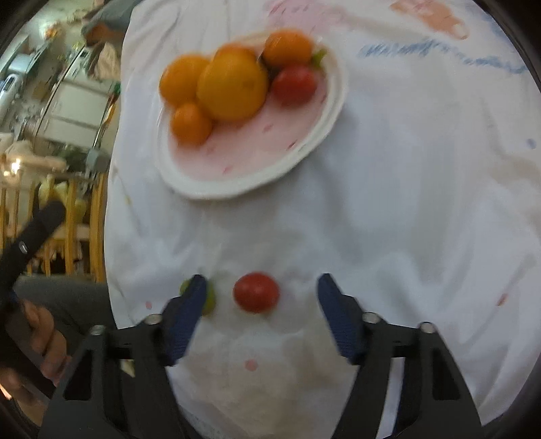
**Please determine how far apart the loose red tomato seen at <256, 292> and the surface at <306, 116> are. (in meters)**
0.137 meters

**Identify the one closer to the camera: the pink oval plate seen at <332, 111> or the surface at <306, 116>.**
the pink oval plate seen at <332, 111>

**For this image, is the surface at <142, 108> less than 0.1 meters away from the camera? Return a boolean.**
false

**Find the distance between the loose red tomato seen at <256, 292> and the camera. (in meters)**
0.136 meters

